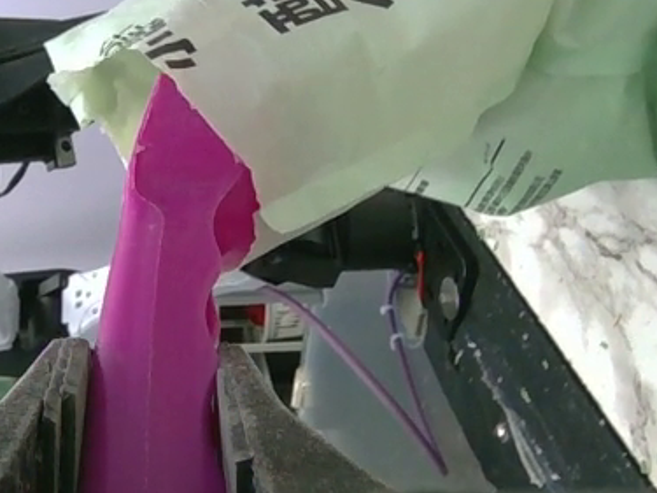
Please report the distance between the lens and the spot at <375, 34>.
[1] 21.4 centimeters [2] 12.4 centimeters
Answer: 1
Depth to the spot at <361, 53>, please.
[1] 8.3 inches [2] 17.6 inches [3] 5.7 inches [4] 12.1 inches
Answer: 1
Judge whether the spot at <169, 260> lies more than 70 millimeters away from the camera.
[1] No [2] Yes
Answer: 2
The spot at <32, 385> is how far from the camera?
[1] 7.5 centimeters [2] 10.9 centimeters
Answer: 2
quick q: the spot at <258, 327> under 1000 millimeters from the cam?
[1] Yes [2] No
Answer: 2
